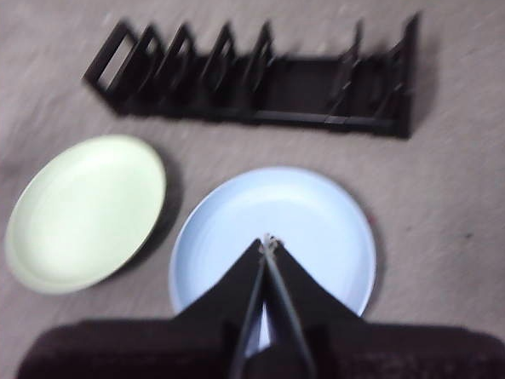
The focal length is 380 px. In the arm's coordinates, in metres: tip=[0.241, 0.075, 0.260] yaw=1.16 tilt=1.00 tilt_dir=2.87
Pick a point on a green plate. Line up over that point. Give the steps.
Green plate: pixel (86, 213)
Where the gripper would land: (327, 366)
Offset right in the image ≈ -0.283 m
Offset up in the image ≈ 0.178 m
Image right, in the arm's axes = (cos(yaw), sin(yaw)) = (cos(1.16), sin(1.16)) = (0.399, 0.917)
Image up, in the arm's axes = (-sin(yaw), cos(yaw)) = (-0.917, 0.399)
Move = offset right × image right + offset up × image up = -0.283 × (0.399, 0.917) + 0.178 × (-0.917, 0.399) = (-0.276, -0.188) m
Target = tip + move = (0.241, 0.075) + (-0.276, -0.188) = (-0.035, -0.113) m
Distance to move = √((-0.276)² + (-0.188)²) = 0.334 m
Lined up before moving (within 0.02 m)? 0.334 ≥ 0.02, so no
